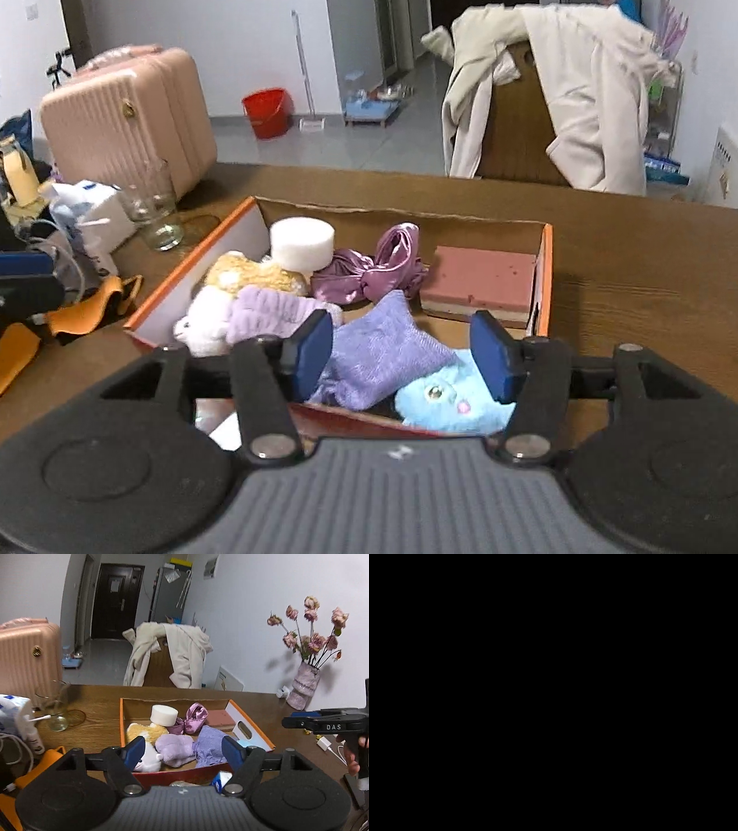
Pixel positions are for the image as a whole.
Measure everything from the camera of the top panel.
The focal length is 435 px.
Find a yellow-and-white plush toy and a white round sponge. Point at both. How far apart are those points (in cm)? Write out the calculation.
Yellow-and-white plush toy: at (250, 272), depth: about 39.1 cm
White round sponge: at (303, 243), depth: about 38.7 cm
Gap across the image: about 6.1 cm
Depth gap = 39.1 - 38.7 = 0.4 cm
Total distance = sqrt(gap across the image^2 + depth gap^2) = sqrt(6.1^2 + 0.4^2) = 6.1 cm
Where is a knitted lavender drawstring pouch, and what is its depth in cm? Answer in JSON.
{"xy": [385, 348], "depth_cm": 31.1}
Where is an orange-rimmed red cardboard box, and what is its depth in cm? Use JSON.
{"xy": [544, 263], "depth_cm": 34.2}
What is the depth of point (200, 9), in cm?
272.7
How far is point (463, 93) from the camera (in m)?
1.030
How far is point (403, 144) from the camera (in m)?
2.582
